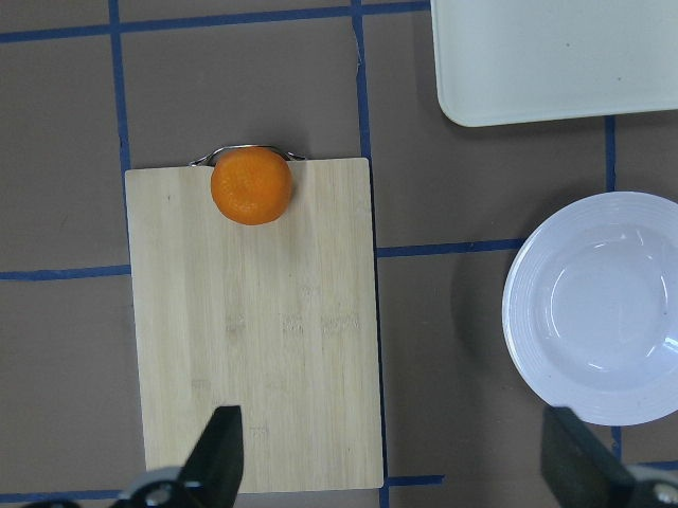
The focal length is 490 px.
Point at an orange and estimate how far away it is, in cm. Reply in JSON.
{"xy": [250, 184], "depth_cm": 43.0}
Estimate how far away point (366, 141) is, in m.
0.490
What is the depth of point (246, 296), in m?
0.491
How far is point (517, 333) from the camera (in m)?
0.475
